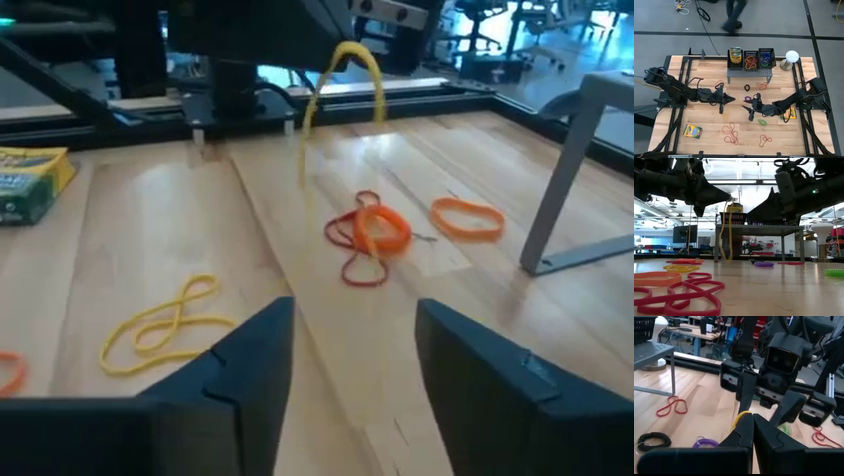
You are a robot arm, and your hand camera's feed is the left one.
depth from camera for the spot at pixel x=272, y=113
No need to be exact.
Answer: It's 511 mm away.
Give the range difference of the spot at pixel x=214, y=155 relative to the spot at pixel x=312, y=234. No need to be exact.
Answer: The spot at pixel x=214, y=155 sits 128 mm further back.
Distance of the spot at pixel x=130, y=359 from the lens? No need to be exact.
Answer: Its depth is about 235 mm.
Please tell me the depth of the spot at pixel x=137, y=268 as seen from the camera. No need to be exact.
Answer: Close to 302 mm.
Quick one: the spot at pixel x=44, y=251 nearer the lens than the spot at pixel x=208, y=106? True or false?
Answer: true
